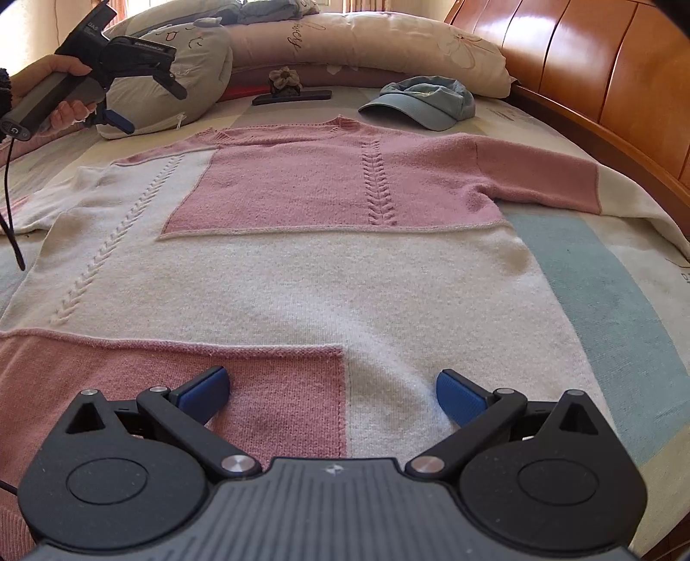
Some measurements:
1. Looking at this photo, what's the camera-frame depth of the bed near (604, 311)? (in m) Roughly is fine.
0.18
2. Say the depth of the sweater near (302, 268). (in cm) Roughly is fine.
20
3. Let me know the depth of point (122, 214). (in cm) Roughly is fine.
26
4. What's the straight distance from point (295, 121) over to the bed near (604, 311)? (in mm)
464
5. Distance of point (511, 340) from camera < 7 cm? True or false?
False
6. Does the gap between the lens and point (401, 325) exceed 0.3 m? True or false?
False
